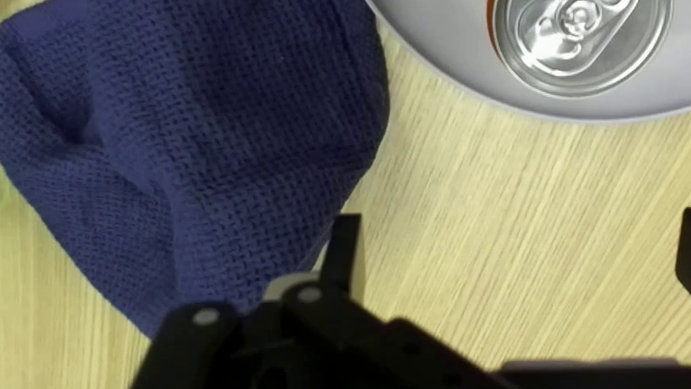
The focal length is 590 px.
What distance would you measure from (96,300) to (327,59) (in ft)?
0.818

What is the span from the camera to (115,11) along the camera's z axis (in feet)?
0.869

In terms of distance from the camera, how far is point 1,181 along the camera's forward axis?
38.2cm

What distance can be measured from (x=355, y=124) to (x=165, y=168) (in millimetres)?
88

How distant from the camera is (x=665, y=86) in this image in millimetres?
270

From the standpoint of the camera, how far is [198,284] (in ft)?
0.868

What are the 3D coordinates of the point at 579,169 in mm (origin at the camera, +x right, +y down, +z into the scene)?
(128, -14, 309)

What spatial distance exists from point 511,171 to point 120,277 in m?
0.220

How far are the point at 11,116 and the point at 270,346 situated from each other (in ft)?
0.900

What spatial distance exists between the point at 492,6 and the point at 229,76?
0.426 feet

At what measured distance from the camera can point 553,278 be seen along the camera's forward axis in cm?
34.6

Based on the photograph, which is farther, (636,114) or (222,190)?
(636,114)

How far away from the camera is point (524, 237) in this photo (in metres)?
0.336

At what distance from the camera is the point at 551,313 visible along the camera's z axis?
1.178 ft

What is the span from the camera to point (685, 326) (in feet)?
1.134

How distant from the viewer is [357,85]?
0.288 meters

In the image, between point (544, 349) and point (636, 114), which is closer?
point (636, 114)

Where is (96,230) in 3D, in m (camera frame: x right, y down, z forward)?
(-0.133, 0.019, 0.336)

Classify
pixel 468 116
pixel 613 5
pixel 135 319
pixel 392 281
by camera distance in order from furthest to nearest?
pixel 392 281
pixel 135 319
pixel 468 116
pixel 613 5

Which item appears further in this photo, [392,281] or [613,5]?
[392,281]

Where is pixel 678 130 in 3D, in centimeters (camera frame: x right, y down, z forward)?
(17.3, -3.3, 28.7)

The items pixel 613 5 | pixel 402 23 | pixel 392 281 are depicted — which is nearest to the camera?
pixel 613 5

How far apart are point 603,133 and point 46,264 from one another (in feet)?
1.175
